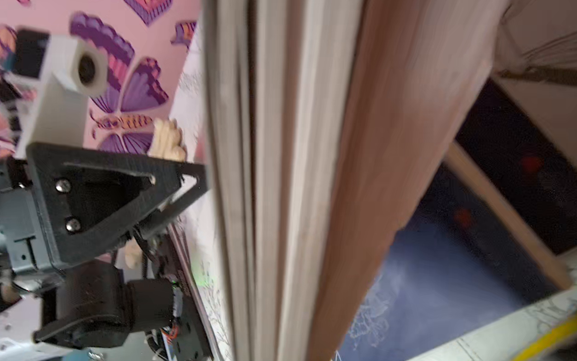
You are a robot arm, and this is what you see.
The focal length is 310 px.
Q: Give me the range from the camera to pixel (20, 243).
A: 16.4 cm
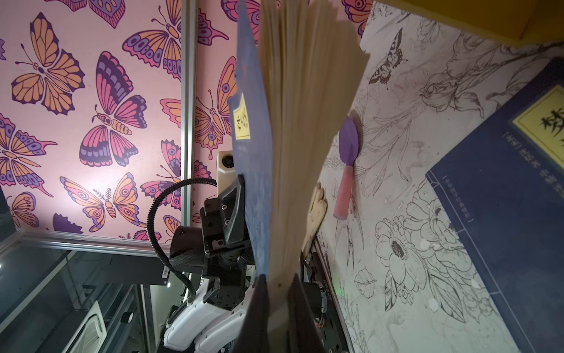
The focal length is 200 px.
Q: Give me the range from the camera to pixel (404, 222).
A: 26.6 cm
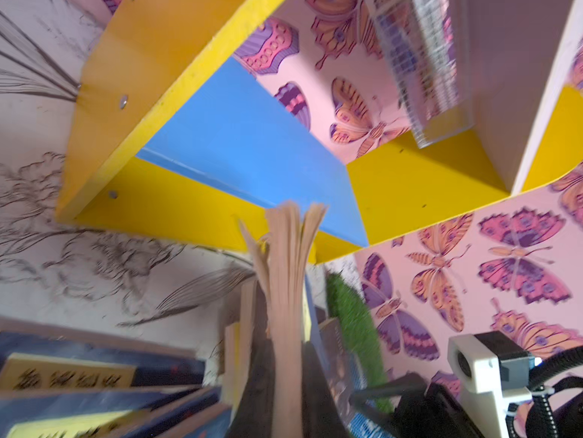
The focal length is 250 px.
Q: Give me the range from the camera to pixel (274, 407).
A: 7.3 cm
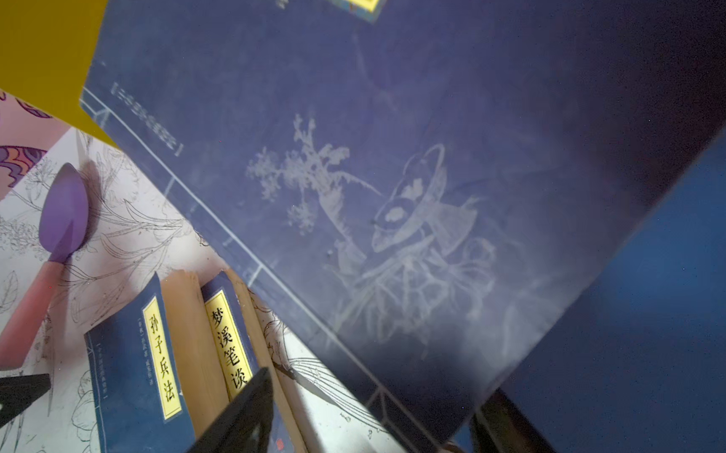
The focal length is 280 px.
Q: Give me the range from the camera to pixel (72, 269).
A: 33.6 cm
